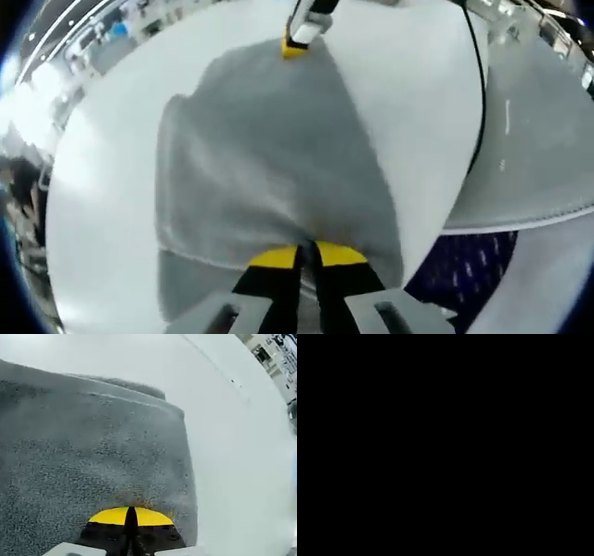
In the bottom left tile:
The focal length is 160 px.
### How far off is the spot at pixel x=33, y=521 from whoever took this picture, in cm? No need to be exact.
Approx. 8 centimeters

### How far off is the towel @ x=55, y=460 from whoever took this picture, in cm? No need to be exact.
Approx. 10 centimeters

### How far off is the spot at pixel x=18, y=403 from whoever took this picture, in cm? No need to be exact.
Approx. 9 centimeters

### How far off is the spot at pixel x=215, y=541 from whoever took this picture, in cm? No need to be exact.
Approx. 15 centimeters

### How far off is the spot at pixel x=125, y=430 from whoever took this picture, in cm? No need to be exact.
Approx. 13 centimeters

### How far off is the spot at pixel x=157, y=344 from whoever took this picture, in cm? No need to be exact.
Approx. 22 centimeters

